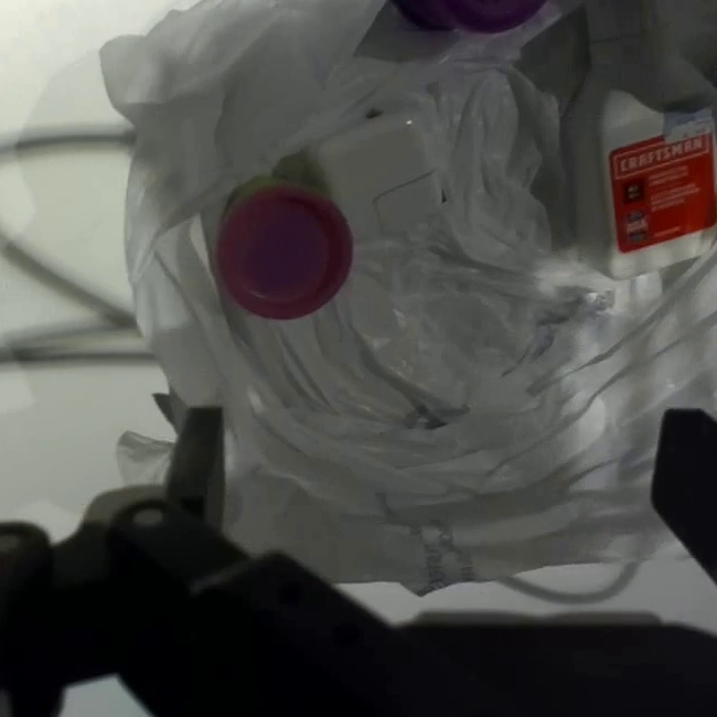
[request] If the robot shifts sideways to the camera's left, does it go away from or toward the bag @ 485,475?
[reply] away from
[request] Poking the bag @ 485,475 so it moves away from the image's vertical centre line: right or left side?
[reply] left
